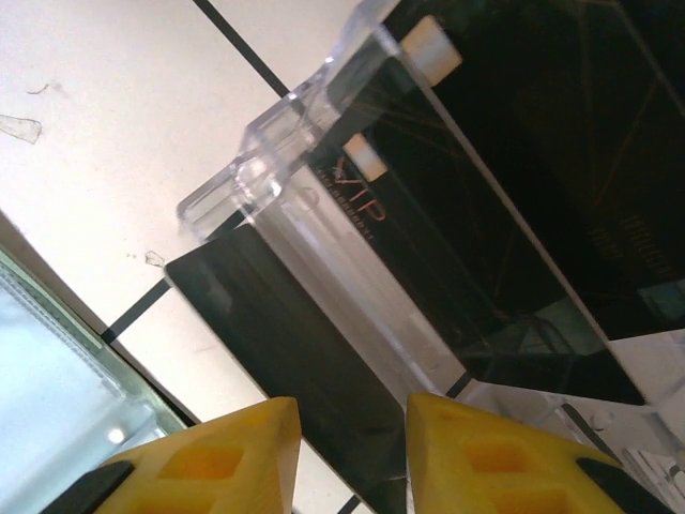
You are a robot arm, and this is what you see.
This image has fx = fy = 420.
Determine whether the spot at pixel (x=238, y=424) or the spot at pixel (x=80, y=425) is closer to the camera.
spot at pixel (x=238, y=424)
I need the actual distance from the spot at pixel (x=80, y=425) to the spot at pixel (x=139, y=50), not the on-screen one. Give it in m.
0.119
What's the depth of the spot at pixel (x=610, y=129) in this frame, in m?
0.071
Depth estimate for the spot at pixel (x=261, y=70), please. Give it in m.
0.144
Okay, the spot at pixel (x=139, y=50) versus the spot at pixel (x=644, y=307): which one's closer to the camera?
spot at pixel (x=644, y=307)
